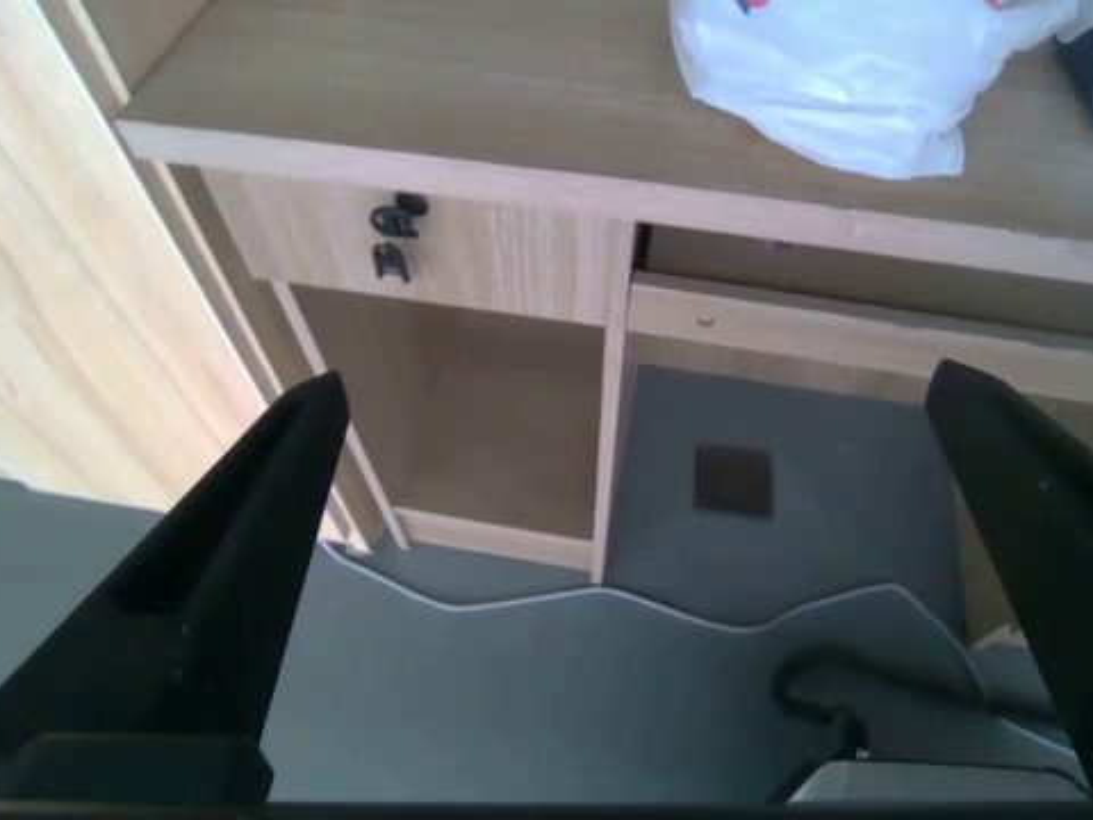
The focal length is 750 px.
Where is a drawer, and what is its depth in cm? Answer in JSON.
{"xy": [511, 260], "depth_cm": 47.4}
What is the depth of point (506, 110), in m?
0.427
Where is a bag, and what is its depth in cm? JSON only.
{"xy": [855, 78], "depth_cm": 34.8}
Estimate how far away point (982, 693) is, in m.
0.884
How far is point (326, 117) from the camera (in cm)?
42.1
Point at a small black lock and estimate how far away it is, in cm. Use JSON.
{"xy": [390, 260], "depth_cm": 46.7}
